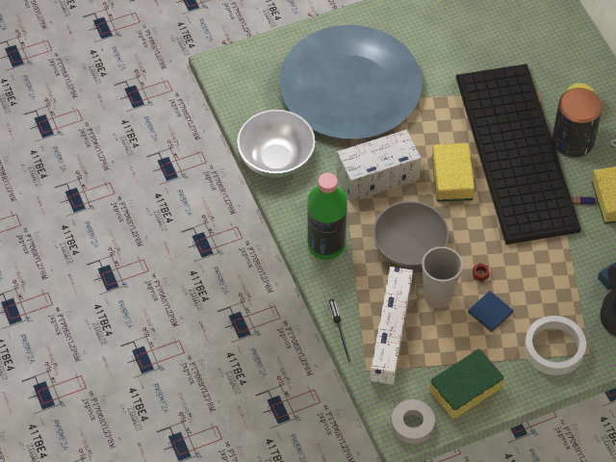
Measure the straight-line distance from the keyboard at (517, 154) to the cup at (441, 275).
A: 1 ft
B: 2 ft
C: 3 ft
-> A
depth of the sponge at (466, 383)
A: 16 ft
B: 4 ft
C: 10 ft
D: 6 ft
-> C
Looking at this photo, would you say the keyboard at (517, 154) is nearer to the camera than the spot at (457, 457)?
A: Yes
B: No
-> A
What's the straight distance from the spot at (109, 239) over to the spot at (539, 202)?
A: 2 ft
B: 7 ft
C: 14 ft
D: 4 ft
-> D
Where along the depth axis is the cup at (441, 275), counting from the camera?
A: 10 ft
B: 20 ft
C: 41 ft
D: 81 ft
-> A
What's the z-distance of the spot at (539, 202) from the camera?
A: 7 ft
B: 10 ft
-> B
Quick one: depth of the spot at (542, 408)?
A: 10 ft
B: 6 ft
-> A
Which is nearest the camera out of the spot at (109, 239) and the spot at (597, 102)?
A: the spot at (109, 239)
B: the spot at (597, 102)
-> B
